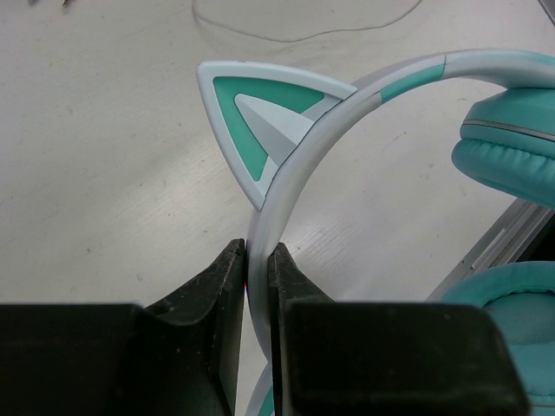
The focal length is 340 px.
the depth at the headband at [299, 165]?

Around 119 mm.

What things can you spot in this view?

Cat-ear headphones, black gripper fingers, pale surface, thin cord

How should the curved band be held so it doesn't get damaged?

Grip it gently but securely, and avoid squeezing or bending the pointed ear decoration.

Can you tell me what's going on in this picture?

Black gripper fingers are closed around the band of a pair of white and teal cat-ear headphones above a pale surface.

